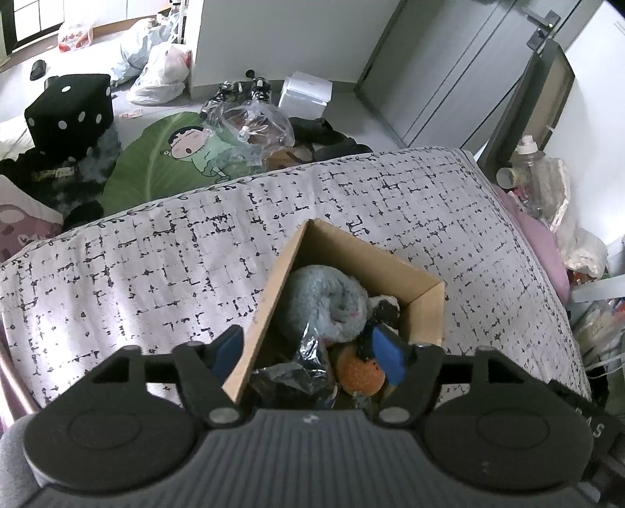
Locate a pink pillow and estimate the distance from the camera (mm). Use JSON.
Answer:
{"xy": [542, 251], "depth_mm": 537}

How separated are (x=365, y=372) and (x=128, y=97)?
1336 millimetres

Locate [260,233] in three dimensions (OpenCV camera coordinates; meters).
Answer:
(-0.057, -0.033, 0.339)

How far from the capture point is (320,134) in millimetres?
1070

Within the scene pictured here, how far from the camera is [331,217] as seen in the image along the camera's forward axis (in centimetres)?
37.7

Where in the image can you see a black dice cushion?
[70,114]

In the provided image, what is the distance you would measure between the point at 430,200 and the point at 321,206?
206 mm

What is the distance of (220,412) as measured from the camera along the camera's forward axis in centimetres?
6.0

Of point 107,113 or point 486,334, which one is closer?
point 486,334

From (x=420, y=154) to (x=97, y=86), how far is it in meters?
1.03

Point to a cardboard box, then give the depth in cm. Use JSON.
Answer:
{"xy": [343, 244], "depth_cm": 27.3}

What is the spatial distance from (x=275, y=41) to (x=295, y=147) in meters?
0.52

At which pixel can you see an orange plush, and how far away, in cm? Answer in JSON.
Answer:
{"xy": [359, 375], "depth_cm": 26.2}

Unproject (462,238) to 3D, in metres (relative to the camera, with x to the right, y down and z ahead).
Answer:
(0.257, -0.040, 0.441)

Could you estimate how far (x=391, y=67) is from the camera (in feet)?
3.89

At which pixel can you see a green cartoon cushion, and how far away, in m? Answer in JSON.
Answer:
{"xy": [163, 161], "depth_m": 0.865}

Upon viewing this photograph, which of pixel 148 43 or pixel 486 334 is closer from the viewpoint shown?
pixel 486 334

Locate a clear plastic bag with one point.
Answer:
(297, 380)

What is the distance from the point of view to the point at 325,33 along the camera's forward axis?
101.7cm

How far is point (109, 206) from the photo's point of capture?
0.73 meters

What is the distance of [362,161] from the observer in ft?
1.46

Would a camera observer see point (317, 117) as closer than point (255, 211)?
No

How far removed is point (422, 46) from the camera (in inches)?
38.91
